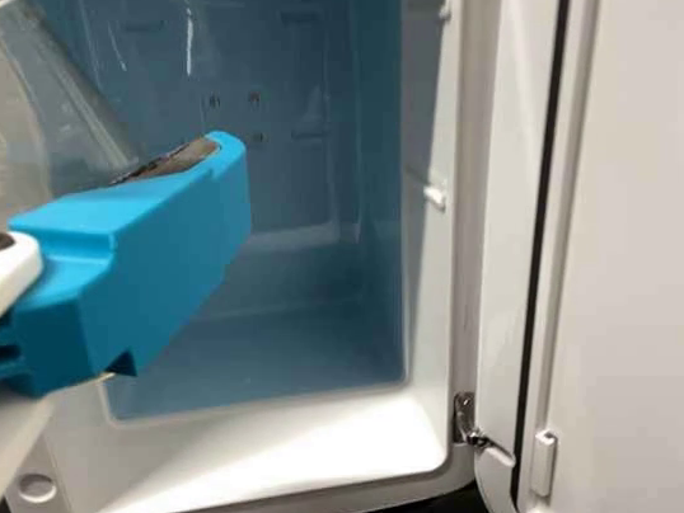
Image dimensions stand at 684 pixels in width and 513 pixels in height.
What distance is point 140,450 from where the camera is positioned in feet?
1.085

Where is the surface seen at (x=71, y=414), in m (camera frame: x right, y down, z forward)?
(-0.165, 0.097, 0.342)

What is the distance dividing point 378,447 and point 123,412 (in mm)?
162

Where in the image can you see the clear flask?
[3, 79]

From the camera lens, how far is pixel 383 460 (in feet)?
1.061

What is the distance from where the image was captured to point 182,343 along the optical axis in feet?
1.354

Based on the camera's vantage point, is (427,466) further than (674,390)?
Yes

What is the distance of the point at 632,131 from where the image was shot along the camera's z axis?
183 millimetres

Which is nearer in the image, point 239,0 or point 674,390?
point 674,390

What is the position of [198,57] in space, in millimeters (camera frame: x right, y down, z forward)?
(-95, -132, 363)

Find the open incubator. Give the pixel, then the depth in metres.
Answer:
(307,453), 0.329 metres

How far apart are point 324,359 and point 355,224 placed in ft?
0.337

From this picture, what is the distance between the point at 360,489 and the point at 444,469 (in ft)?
0.157

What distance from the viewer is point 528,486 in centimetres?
25.5

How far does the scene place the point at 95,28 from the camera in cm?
34.6

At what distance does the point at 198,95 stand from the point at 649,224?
0.290m

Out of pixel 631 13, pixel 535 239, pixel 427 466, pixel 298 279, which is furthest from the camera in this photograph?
pixel 298 279

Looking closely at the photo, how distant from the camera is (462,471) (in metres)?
0.314

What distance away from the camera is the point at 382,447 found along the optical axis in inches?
13.04
